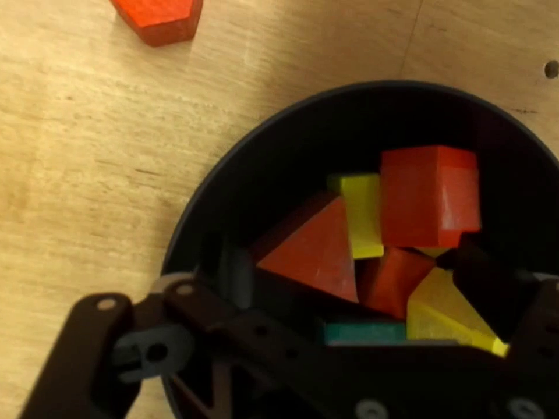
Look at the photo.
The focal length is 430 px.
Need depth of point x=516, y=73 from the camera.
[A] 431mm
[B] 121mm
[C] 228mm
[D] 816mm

C

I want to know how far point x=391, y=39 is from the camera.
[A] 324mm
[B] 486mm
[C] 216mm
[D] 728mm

C

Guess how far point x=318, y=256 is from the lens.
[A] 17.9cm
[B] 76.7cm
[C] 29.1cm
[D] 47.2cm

A

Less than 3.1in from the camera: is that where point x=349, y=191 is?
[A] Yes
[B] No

B

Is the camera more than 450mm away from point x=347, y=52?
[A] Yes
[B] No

B

